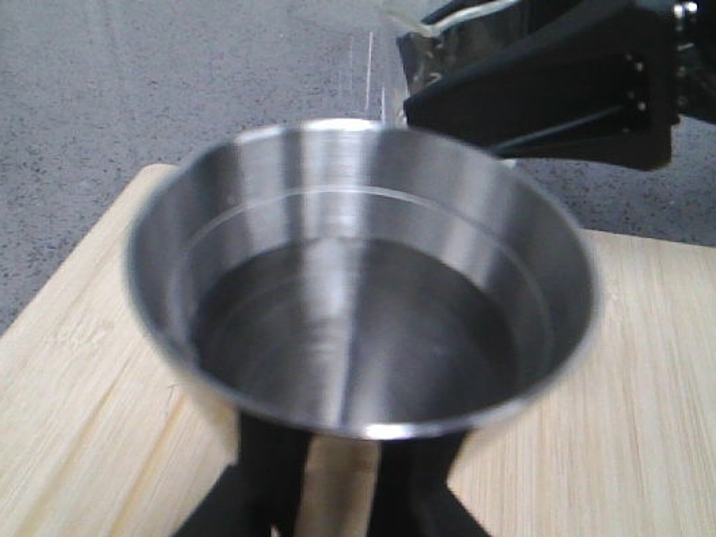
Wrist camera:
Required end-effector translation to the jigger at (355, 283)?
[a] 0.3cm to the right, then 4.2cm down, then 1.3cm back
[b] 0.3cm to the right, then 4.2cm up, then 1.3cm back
[b] 0.3cm to the right, then 4.2cm up, then 1.3cm back

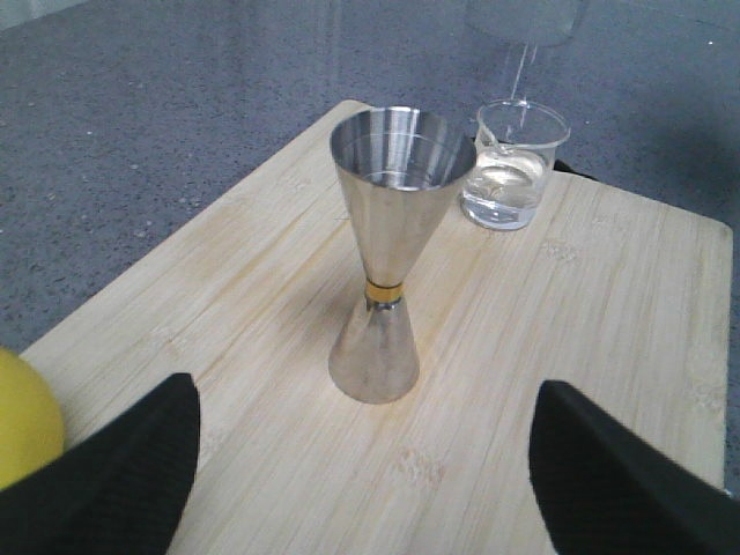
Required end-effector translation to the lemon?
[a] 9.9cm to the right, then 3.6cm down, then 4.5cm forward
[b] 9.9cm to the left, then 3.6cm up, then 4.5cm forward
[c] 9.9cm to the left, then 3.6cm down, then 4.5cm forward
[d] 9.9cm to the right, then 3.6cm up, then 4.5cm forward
[c] 9.9cm to the left, then 3.6cm down, then 4.5cm forward

